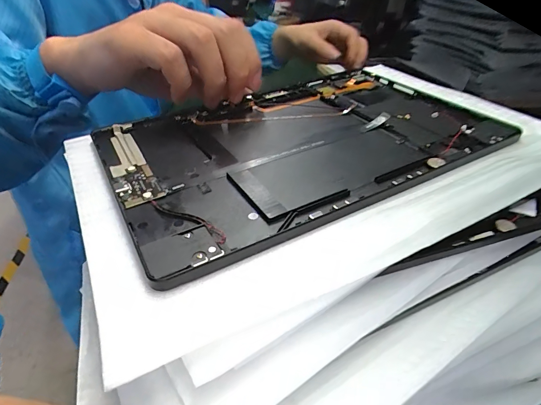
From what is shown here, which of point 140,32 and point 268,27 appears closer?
point 140,32

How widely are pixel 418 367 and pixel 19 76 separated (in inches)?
13.15

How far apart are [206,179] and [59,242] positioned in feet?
1.521

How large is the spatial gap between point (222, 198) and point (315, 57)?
39.0 centimetres

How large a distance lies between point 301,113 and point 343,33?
0.859ft

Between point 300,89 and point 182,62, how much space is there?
3.92 inches

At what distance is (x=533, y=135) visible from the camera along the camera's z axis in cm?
21.5

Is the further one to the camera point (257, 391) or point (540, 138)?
point (540, 138)

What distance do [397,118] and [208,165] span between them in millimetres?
132

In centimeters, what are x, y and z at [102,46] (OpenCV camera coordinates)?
(-11.2, -10.3, 23.2)

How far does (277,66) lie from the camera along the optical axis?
0.584 m

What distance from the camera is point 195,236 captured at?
6.00 inches

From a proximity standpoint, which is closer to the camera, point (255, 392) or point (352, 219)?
point (255, 392)

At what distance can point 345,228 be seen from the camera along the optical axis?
165mm

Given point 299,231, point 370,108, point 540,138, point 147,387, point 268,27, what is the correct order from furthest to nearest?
point 268,27 → point 370,108 → point 540,138 → point 299,231 → point 147,387

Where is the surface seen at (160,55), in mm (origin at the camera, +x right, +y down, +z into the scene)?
(-69, -92, 218)

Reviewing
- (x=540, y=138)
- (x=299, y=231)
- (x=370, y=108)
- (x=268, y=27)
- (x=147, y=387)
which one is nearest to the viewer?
(x=147, y=387)

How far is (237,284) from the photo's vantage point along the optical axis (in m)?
0.142

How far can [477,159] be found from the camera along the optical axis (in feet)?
0.645

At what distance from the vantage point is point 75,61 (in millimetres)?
253

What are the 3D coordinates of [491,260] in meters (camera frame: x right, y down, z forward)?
(0.115, 0.030, 0.183)

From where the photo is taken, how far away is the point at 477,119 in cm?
22.6

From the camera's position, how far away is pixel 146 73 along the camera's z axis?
23.4 centimetres
